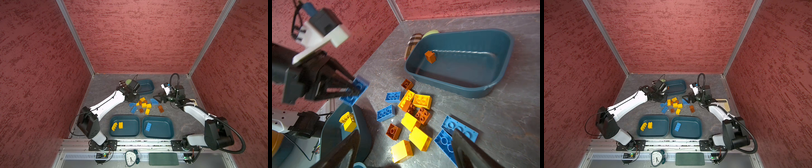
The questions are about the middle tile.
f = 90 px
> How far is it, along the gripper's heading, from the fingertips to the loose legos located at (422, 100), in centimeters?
roughly 15.8 centimeters
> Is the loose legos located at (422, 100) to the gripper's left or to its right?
right
